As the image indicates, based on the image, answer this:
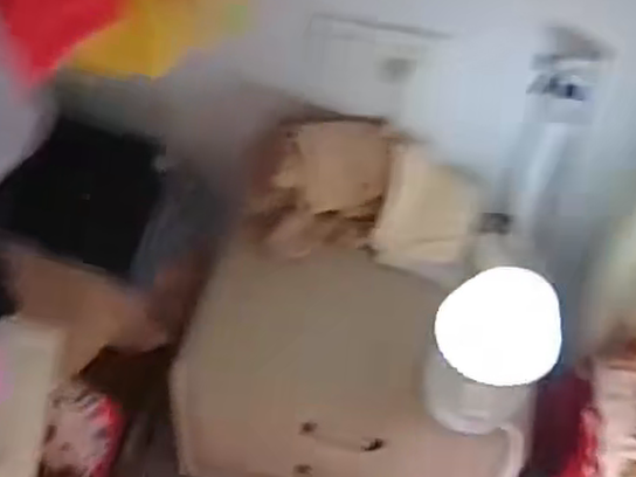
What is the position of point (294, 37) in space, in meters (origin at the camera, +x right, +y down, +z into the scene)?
(-0.037, -0.310, 1.318)

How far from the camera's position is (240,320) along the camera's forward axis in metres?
1.255

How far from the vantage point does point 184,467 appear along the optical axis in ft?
4.261

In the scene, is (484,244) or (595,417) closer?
(595,417)

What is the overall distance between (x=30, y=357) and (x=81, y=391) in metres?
0.088

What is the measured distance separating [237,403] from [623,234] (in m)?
0.602

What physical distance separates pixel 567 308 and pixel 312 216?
0.417 metres

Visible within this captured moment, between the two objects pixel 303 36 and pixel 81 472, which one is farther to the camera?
pixel 303 36

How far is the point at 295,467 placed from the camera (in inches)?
50.96

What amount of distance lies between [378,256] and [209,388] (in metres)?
0.320

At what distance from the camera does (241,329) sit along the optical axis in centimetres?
125.7

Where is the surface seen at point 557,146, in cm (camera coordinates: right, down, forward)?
(33.0, -12.7, 117.2)

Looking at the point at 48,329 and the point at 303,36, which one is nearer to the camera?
the point at 48,329

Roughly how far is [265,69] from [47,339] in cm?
51.4

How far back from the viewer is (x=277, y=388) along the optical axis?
4.193 feet

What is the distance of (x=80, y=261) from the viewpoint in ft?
3.788

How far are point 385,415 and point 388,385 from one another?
4.9 cm

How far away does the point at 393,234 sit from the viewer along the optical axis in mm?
1220

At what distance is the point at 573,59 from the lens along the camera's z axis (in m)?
1.071

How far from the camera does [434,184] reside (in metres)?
1.207

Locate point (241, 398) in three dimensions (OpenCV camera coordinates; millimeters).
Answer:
(-115, 239, 1276)
